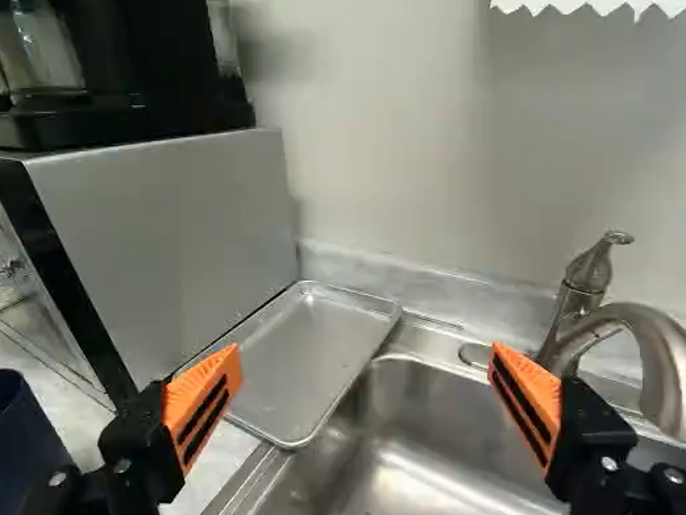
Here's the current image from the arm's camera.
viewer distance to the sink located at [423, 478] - 48.7 centimeters
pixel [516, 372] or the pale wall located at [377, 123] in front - pixel [516, 372]
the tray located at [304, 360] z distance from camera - 48.7 centimeters
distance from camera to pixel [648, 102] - 35.5 centimeters
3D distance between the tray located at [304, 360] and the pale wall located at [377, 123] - 40.2 centimeters
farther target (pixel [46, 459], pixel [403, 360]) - pixel [403, 360]
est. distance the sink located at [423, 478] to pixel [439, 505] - 4.3 centimeters
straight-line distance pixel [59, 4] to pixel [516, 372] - 58.1 centimeters
